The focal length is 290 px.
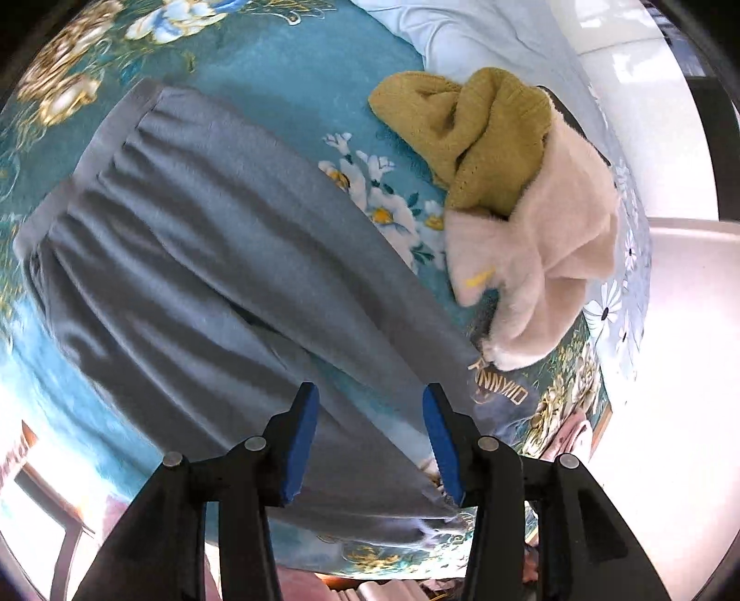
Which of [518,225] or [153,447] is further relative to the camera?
[518,225]

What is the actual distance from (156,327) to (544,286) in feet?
1.584

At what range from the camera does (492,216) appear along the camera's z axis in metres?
0.305

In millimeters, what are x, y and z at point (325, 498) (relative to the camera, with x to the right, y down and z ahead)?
(-56, 229, 301)

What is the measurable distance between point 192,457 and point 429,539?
43.4 centimetres

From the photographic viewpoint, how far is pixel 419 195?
1.057ft

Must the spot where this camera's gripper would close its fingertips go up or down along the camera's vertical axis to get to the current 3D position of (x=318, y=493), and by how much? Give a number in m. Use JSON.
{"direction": "down", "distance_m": 0.185}

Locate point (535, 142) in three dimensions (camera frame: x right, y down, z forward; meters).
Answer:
(0.193, -0.202, 0.245)

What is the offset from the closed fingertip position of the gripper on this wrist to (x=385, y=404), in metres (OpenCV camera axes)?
(0.018, 0.072, 0.196)

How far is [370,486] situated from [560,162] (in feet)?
1.596

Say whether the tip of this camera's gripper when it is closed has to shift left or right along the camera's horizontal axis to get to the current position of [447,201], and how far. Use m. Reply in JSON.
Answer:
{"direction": "right", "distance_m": 0.093}

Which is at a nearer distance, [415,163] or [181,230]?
[181,230]

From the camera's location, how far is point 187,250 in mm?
220

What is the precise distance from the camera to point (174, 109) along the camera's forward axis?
18.2 cm

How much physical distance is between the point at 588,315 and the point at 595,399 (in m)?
0.378

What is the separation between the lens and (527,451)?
0.519 metres

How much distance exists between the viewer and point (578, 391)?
23.96 inches

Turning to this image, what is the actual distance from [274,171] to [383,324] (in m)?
0.194

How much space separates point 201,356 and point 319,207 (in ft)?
0.604

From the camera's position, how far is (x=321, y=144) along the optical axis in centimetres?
26.4

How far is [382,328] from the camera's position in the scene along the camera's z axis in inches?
12.03

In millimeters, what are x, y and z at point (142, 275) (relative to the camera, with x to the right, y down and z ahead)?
(-215, -37, 203)

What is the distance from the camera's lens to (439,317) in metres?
0.319

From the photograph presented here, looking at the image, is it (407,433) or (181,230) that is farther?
(407,433)

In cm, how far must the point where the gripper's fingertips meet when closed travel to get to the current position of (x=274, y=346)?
15.9
